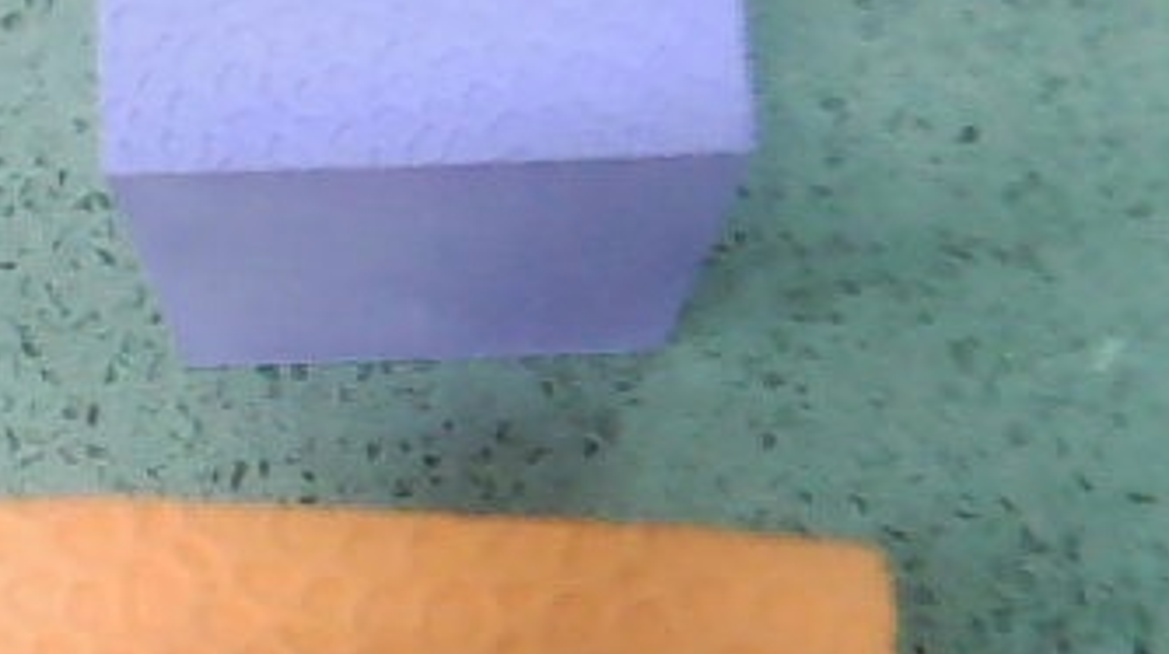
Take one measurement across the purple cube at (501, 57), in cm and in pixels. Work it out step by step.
Actual span ≈ 5.9 cm
Edges: (99, 67), (743, 51)
Span in pixels = √((743 - 99)² + (67 - 51)²) = 644 px
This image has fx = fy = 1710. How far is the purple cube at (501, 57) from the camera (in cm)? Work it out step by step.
Depth = focal length × actual span / span in pixels = 1710 × 5.9 / 644 = 15.7 cm
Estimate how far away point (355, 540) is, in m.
0.10
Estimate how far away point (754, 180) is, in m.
0.22
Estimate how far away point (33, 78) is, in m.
0.23
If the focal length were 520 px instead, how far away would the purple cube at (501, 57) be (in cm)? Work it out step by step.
Depth = focal length × actual span / span in pixels = 520 × 5.9 / 644 = 4.8 cm
